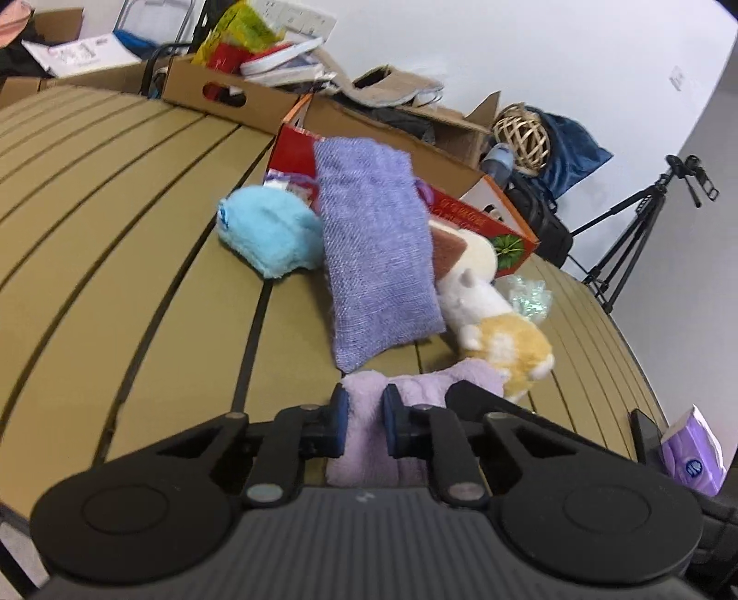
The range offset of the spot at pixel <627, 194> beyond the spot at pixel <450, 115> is 0.24 meters.
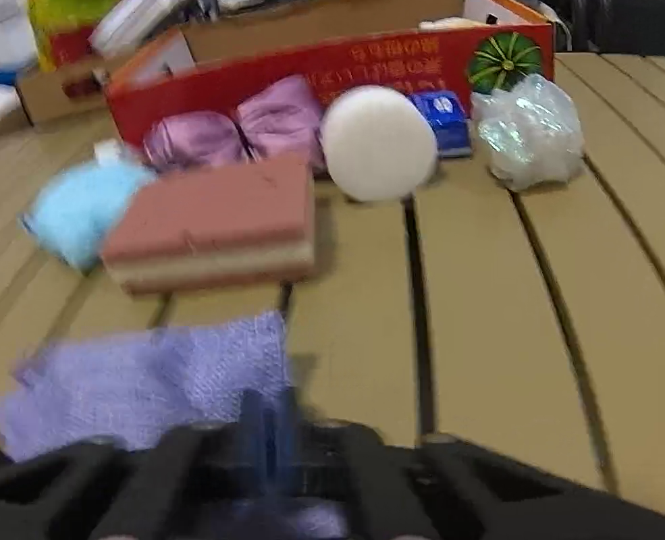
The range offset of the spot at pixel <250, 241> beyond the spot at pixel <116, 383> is 0.06 meters.
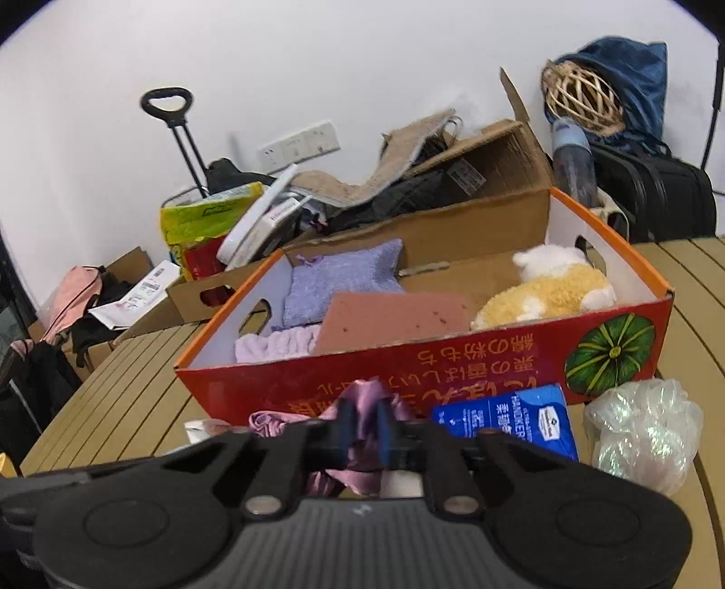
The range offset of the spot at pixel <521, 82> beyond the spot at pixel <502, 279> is 0.32 meters.
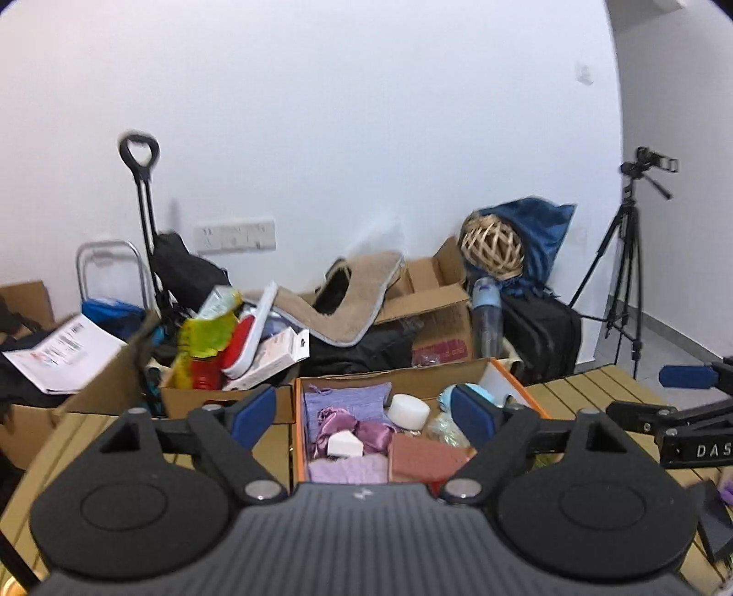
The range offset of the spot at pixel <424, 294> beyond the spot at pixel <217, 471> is 0.65 meters.
